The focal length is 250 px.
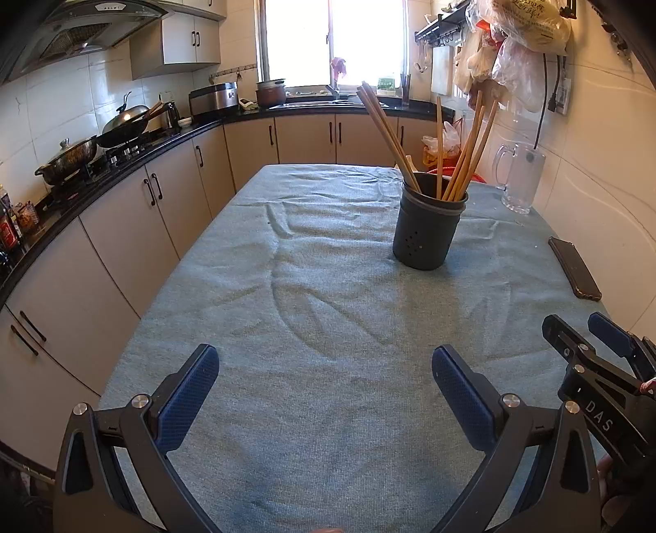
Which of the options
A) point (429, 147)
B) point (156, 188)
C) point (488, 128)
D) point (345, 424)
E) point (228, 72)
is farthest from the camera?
point (228, 72)

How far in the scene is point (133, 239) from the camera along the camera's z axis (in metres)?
0.786

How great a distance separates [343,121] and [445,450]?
1.521 meters

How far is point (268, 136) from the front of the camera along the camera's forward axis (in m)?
1.370

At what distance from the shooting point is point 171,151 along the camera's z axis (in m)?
0.921

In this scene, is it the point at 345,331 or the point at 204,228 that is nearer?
the point at 345,331

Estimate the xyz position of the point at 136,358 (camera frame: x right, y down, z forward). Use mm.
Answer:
(-203, 91, 203)

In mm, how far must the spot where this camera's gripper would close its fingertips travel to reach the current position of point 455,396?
72

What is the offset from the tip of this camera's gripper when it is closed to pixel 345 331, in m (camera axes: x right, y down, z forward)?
(0.019, 0.022, 0.109)

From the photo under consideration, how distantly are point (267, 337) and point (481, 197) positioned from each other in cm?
53.8

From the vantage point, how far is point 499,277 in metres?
0.291

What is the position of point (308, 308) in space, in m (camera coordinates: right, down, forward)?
(-0.018, 0.037, 0.260)

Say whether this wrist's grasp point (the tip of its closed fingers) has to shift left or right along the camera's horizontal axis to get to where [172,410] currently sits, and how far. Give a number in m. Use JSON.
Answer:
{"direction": "left", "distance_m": 0.053}

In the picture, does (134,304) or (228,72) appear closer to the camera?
(134,304)

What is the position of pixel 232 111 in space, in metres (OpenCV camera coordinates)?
(-0.629, -1.088, 1.356)

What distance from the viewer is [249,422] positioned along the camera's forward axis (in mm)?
171

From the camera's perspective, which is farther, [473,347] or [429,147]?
[429,147]

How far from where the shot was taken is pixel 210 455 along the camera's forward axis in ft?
0.473

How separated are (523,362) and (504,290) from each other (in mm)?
109

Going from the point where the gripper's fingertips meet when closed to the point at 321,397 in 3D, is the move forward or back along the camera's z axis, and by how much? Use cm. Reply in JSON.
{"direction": "forward", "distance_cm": 5.9}

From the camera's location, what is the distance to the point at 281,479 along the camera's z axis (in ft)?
0.444

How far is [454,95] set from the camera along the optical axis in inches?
41.96

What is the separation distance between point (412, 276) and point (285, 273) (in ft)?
0.503

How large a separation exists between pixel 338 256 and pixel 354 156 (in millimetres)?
1301

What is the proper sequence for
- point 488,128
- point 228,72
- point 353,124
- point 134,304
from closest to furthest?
point 488,128 → point 134,304 → point 353,124 → point 228,72

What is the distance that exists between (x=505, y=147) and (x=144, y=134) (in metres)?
1.589

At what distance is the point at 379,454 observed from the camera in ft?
0.496
